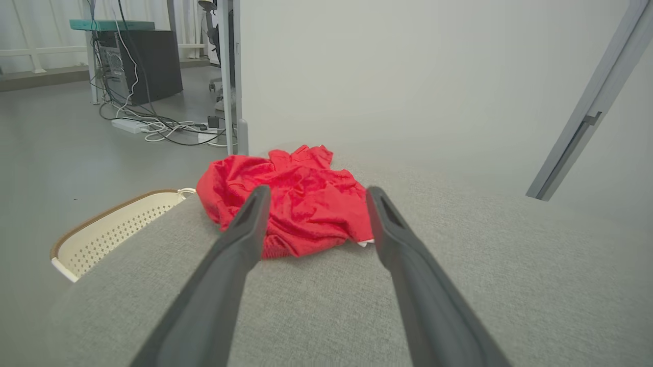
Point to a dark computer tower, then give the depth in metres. x=143, y=64, 1.613 m
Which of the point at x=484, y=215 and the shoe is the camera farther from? can't see any shoe
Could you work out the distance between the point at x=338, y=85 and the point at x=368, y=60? 0.114 m
